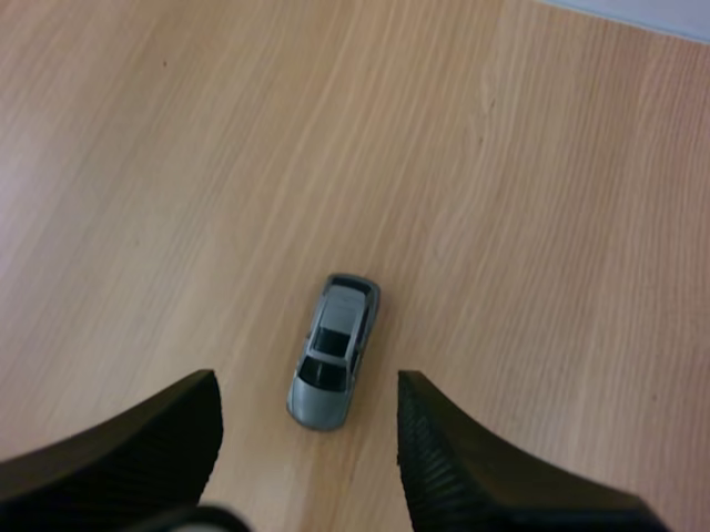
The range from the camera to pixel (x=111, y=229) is 21.4 cm.
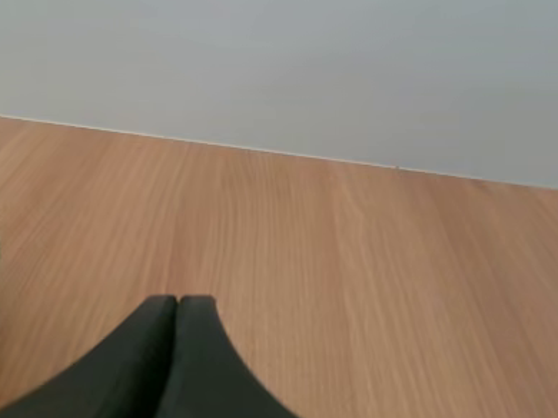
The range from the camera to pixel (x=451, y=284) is 38.0 cm.
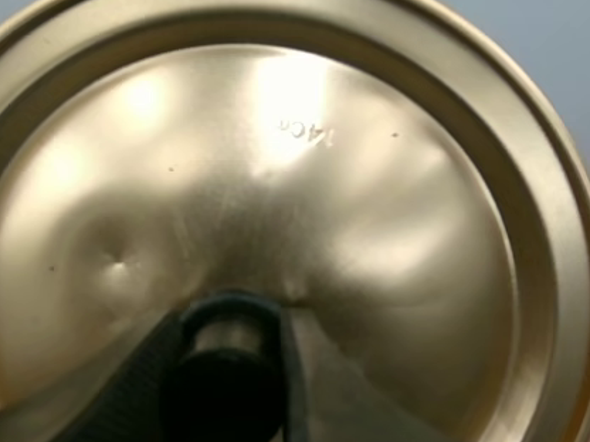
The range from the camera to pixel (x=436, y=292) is 14.7 cm.
